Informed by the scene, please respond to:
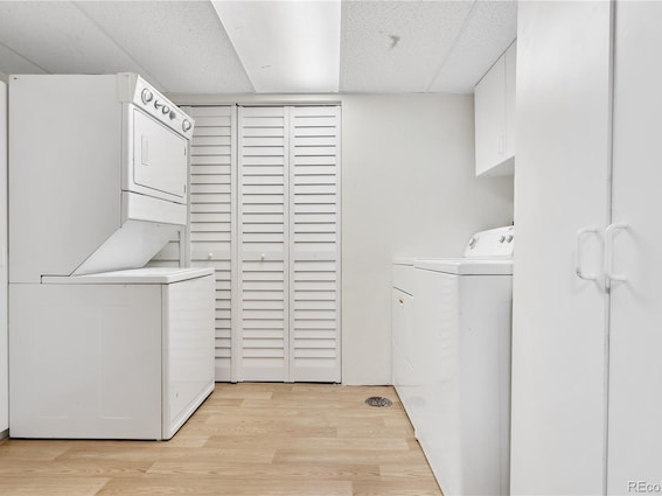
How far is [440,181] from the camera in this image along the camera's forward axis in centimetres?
308

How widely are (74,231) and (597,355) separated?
7.65 feet

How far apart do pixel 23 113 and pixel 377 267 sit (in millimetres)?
2339

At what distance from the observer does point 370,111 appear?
308 centimetres

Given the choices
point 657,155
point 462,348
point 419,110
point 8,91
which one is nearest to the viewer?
point 657,155

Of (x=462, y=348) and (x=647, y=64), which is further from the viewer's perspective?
(x=462, y=348)

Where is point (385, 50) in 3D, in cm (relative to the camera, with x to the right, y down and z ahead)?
(32, -115, 238)

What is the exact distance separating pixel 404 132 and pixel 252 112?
3.85 feet

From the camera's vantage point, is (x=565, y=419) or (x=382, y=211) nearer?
(x=565, y=419)

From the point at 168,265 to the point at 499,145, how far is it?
2.49 metres

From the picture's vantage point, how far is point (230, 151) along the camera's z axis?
10.3 ft

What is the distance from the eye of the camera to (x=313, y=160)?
10.2 ft

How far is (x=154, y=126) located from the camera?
93.3 inches

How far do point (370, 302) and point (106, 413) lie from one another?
1.81 metres

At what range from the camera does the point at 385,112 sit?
3.07 metres

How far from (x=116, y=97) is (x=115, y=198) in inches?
20.9

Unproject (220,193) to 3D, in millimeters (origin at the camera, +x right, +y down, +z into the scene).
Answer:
(-855, -423, 3135)

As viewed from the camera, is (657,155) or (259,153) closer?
(657,155)

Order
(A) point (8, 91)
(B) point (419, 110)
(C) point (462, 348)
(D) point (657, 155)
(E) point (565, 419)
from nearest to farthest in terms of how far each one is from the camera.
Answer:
(D) point (657, 155)
(E) point (565, 419)
(C) point (462, 348)
(A) point (8, 91)
(B) point (419, 110)

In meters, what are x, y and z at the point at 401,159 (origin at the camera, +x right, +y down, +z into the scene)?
(0.53, -0.67, 3.09)

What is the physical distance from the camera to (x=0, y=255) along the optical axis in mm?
2088

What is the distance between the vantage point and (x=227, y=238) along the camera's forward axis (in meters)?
3.13

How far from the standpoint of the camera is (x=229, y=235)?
123 inches
